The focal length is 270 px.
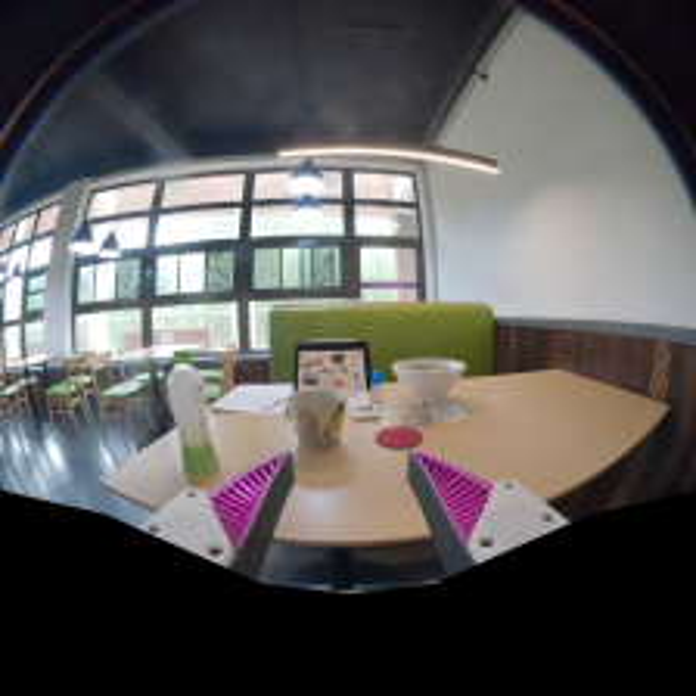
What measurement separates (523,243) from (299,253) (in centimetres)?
253.8

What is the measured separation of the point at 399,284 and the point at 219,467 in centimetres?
335.6

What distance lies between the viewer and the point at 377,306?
1.461 metres

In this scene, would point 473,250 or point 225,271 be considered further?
point 225,271

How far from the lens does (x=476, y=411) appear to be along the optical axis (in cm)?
58.4

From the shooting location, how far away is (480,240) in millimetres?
2062

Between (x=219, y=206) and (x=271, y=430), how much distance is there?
342.5cm

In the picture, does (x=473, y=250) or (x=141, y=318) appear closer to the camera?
(x=473, y=250)

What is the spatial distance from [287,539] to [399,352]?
1294 millimetres

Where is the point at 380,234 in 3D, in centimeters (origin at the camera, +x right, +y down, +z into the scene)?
(42.5, -148.4, 336.9)

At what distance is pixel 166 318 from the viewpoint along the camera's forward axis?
9.509 ft

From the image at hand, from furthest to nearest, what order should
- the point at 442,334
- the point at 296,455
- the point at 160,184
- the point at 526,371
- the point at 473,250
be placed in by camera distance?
the point at 160,184 > the point at 473,250 > the point at 442,334 > the point at 526,371 > the point at 296,455

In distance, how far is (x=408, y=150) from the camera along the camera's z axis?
1.079 meters

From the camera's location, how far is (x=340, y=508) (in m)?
0.284

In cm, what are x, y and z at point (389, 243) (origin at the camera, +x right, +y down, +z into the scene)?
(54.3, -134.7, 335.8)

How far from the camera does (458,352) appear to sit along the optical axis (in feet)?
4.834

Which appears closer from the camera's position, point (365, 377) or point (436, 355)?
point (365, 377)

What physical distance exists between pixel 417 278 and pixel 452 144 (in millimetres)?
1830

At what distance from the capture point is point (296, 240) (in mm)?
3181

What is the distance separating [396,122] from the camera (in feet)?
7.555

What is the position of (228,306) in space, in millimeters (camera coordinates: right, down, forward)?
(-1488, -507, 3121)

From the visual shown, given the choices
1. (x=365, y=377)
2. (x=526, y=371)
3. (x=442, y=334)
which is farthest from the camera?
(x=442, y=334)

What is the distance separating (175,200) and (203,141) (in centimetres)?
89.8
